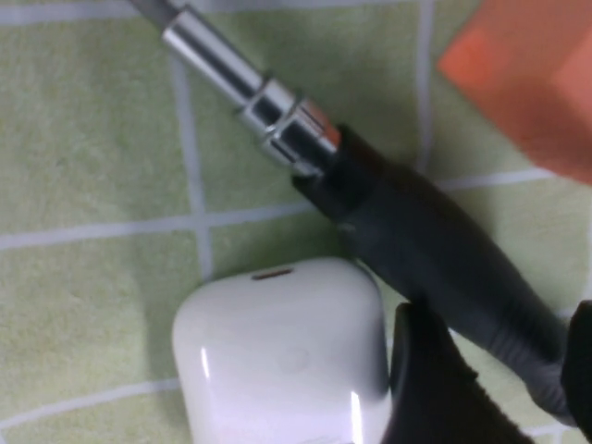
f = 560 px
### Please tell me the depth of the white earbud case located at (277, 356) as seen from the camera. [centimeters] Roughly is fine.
Maybe 11 centimeters.

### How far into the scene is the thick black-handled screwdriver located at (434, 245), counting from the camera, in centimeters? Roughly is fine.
It's 11 centimeters away.

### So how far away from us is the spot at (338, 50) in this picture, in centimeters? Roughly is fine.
About 11 centimeters from the camera.

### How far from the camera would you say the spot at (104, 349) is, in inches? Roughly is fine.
The spot at (104, 349) sits about 5 inches away.

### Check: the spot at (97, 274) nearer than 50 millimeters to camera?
nope

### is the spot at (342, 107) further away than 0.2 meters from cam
nope

